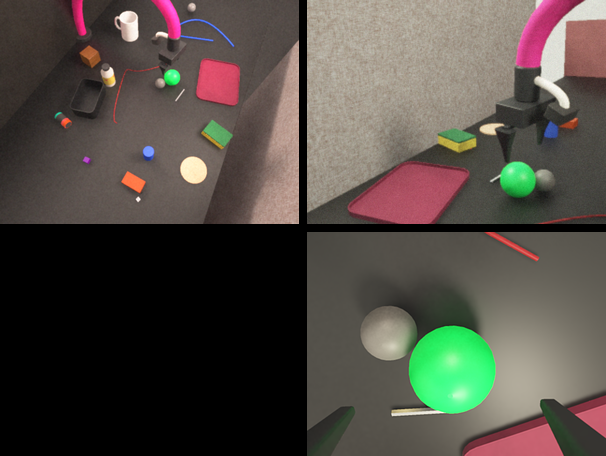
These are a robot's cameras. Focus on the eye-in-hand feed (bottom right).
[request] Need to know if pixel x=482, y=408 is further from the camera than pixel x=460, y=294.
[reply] Yes.
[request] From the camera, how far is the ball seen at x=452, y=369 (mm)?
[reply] About 132 mm.
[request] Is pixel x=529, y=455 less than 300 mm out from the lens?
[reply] Yes.
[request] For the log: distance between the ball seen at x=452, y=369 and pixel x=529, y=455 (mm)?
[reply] About 187 mm.
